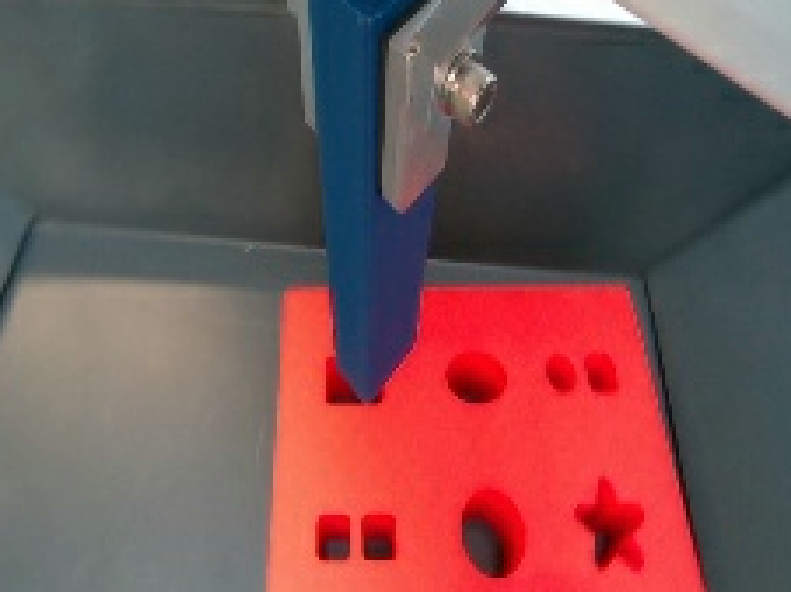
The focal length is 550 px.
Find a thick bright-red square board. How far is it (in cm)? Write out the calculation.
Position in the image: (516, 411)
Edge pixels: (274, 486), (677, 486)
Span in the image = 677 - 274 = 403 px
Actual span ≈ 22.9 cm
Depth = focal length · actual span / span in the image = 550 · 22.9 / 403 = 31.3 cm
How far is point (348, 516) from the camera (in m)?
0.304
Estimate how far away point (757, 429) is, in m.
0.329
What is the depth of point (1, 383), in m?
0.389
